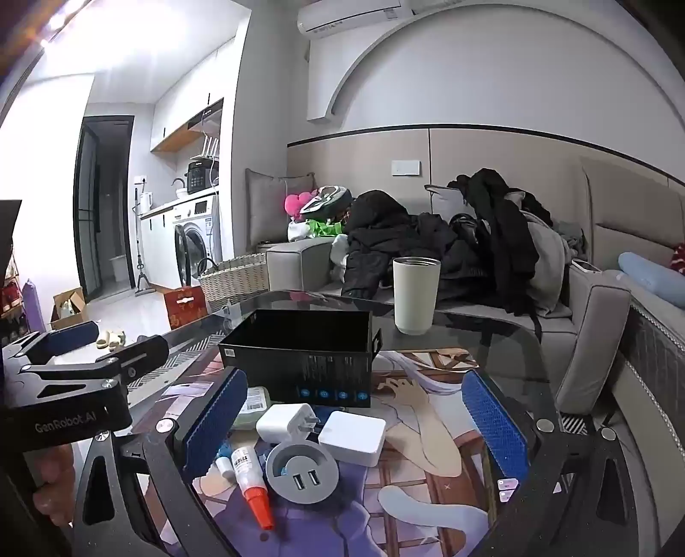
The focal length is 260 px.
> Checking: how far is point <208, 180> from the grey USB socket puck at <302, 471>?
202.1 cm
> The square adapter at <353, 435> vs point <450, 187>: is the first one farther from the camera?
no
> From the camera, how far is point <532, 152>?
105.8 cm
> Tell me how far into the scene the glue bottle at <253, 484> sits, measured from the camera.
15.9 cm
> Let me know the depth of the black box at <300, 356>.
26.8 cm
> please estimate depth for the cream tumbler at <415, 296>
44.3 cm
